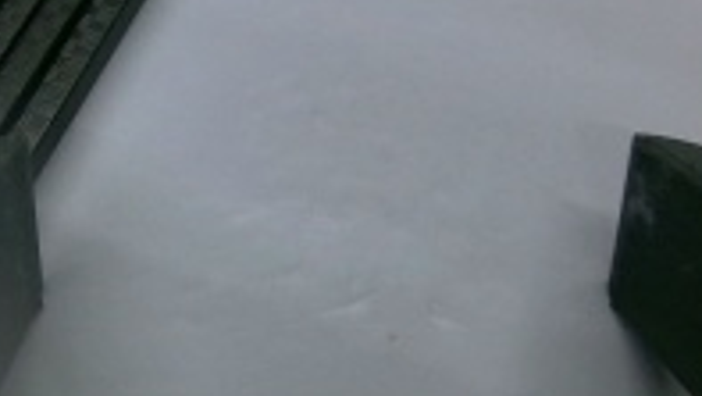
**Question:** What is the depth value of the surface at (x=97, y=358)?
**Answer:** 3.8 in

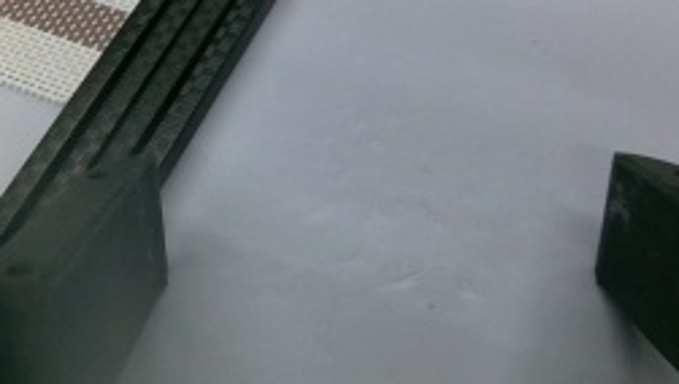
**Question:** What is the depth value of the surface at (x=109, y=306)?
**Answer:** 2.9 in

